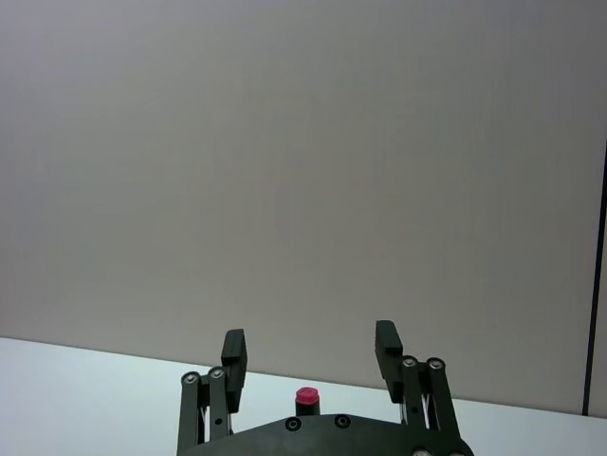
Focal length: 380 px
| depth at pixel [488, 106] | 340 mm |
| depth at pixel [539, 72] | 323 mm |
| depth at pixel [289, 213] | 414 mm |
| depth at pixel [46, 206] | 513 mm |
| depth at pixel [56, 339] | 587 mm |
